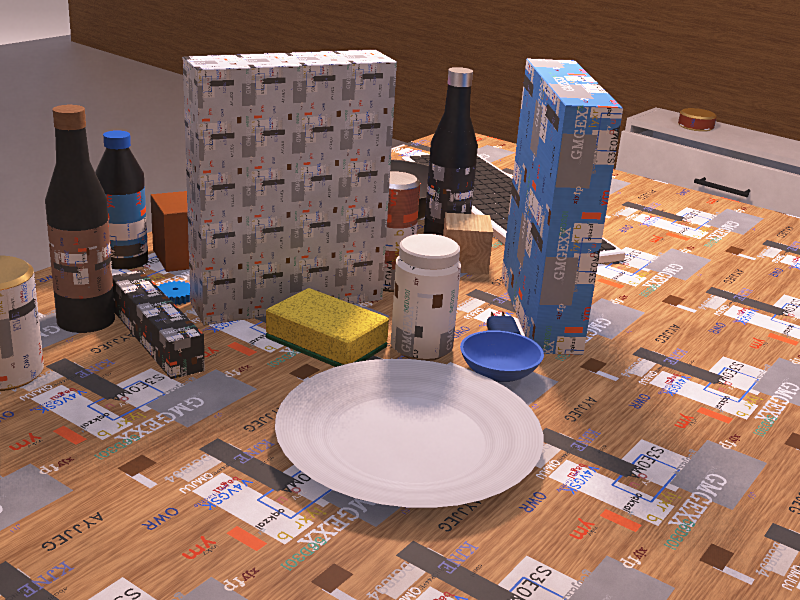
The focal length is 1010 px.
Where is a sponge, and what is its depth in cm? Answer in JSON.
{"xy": [326, 328], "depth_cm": 102.6}
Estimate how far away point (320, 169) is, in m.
1.069
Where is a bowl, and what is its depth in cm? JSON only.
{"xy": [501, 355], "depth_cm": 105.8}
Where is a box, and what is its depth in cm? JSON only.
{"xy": [286, 178], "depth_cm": 105.7}
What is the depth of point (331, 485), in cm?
81.9
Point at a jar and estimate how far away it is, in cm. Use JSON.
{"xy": [425, 297], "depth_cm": 101.1}
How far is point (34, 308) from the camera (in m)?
0.943
